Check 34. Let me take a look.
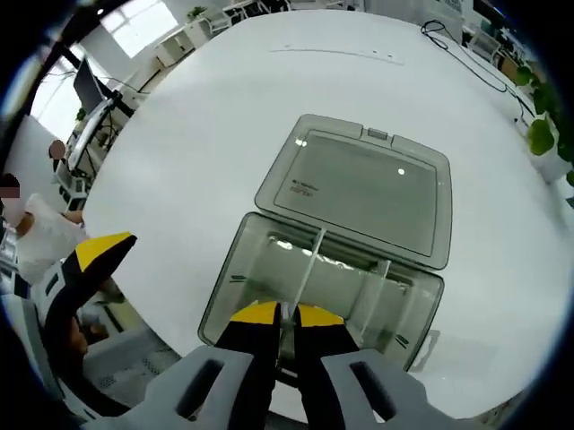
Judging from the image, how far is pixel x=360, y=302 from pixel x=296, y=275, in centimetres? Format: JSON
{"value_cm": 6.3}
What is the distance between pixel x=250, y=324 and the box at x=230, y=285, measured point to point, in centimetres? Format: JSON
{"value_cm": 6.9}
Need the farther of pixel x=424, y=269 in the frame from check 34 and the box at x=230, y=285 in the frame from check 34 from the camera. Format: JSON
{"value": "box at x=230, y=285 in the frame from check 34"}
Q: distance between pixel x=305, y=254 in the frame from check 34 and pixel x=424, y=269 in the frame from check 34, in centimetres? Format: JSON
{"value_cm": 10.2}
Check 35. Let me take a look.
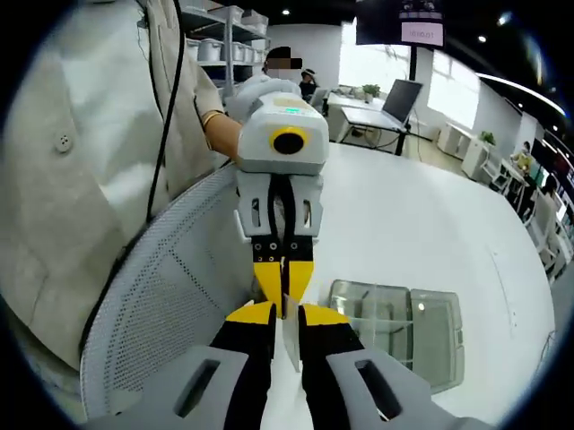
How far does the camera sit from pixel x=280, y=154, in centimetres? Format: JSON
{"value_cm": 14.4}
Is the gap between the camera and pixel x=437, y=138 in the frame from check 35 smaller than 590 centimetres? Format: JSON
{"value": true}
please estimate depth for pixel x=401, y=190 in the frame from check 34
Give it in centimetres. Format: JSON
{"value_cm": 14.2}
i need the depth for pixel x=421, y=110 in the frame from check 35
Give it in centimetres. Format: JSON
{"value_cm": 302.8}
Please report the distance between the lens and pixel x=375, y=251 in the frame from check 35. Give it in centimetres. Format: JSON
{"value_cm": 32.1}
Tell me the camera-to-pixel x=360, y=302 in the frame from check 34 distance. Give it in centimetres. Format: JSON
{"value_cm": 14.5}
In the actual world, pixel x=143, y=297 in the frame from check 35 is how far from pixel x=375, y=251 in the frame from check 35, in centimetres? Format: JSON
{"value_cm": 35.8}
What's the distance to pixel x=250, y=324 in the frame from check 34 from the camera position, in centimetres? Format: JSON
{"value_cm": 8.2}
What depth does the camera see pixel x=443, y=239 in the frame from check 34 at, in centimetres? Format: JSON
{"value_cm": 11.3}
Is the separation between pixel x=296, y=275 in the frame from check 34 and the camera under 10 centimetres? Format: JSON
{"value": false}
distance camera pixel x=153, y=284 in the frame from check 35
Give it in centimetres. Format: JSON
{"value_cm": 15.2}
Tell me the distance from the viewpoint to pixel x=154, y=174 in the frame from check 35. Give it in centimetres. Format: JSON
{"value_cm": 16.1}
